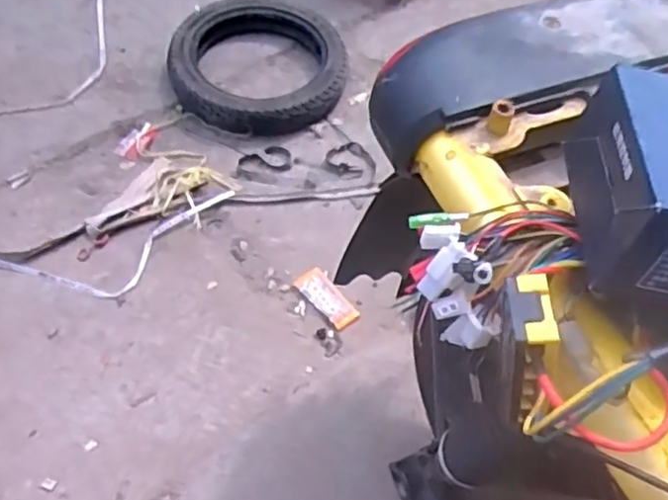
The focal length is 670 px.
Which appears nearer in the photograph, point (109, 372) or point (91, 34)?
point (109, 372)

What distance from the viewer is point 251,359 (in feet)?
3.195

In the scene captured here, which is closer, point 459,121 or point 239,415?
point 459,121

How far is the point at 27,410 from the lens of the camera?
90.8 centimetres

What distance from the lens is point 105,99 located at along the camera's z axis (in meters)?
1.268

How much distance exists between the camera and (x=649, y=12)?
0.490m

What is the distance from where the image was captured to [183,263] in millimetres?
1071

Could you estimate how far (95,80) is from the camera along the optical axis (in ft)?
4.231

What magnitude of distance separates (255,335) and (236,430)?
14.4cm

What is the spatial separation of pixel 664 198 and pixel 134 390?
0.814m

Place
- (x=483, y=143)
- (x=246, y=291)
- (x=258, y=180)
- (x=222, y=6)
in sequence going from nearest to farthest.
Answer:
(x=483, y=143), (x=246, y=291), (x=258, y=180), (x=222, y=6)

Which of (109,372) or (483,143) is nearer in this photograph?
(483,143)

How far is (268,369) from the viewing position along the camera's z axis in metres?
0.968

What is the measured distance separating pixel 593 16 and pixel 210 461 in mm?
702

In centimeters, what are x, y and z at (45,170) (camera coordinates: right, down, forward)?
(-50.0, -13.8, 115.5)

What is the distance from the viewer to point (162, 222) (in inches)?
43.49

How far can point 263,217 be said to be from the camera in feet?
3.688

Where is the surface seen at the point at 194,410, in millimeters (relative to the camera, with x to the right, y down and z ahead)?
(-194, 224, 929)

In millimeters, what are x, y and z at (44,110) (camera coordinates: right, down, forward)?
(-532, -257, 1223)

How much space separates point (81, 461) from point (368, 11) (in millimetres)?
1055

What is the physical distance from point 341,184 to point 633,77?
2.783 ft

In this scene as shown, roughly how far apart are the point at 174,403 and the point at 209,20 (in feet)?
2.464

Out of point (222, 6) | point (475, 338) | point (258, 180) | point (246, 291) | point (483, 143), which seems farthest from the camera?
point (222, 6)
